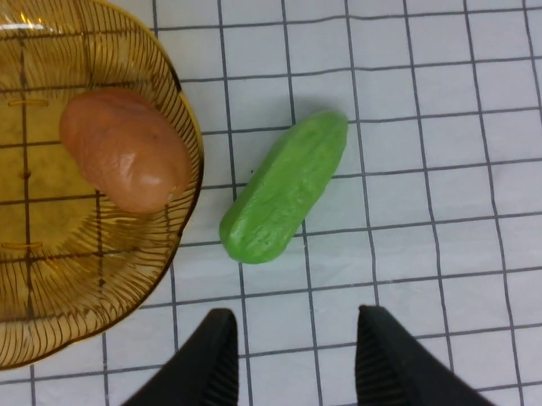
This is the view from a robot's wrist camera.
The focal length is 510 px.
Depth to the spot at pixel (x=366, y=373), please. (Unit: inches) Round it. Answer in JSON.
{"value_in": 4}

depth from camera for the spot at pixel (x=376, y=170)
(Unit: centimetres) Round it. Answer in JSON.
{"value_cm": 38}

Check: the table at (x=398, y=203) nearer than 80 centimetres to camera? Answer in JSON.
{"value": true}

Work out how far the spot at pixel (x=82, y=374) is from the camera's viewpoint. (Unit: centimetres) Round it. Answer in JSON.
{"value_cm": 35}

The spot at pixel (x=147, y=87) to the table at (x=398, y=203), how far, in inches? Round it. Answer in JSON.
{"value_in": 8}

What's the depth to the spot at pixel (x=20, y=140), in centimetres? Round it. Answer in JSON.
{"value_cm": 37}

